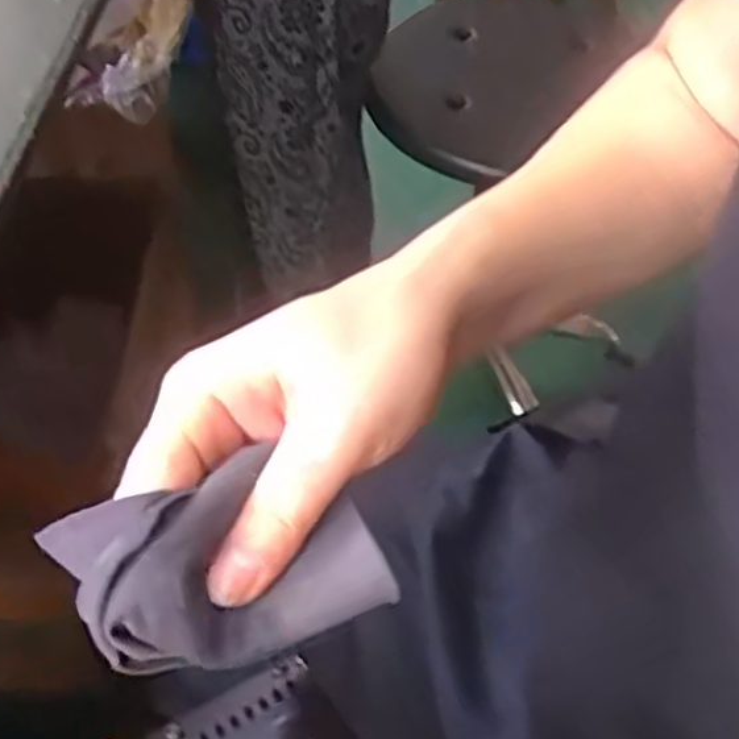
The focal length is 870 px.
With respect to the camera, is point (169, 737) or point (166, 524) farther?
point (169, 737)

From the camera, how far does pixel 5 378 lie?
926 mm

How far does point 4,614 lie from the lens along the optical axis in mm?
806

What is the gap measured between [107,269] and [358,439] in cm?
78.7

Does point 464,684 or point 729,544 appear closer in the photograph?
point 729,544

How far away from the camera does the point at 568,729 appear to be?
1.021 feet

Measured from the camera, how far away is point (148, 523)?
8.69 inches

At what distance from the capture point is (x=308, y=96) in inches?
31.43

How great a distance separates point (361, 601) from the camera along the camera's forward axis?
0.233 m

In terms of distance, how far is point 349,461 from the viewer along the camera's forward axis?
0.770 feet

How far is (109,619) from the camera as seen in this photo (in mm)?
215

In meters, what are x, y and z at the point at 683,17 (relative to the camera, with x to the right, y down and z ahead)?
(0.126, -0.144, 0.369)

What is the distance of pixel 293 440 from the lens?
0.238 meters

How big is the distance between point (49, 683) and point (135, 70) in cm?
89.1

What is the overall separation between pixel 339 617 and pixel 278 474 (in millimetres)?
39

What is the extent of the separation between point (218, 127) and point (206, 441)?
1292mm

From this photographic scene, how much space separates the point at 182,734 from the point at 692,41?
0.321 m

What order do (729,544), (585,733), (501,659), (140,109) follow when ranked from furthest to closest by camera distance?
1. (140,109)
2. (501,659)
3. (585,733)
4. (729,544)

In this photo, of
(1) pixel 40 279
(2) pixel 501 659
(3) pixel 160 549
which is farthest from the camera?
(1) pixel 40 279

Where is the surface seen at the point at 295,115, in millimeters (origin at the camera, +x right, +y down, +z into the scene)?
(-71, -241, 813)

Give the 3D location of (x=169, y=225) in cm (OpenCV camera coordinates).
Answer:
(-23.0, -16.4, 97.3)

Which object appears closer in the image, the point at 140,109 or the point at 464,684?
the point at 464,684

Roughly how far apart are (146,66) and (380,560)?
4.096ft
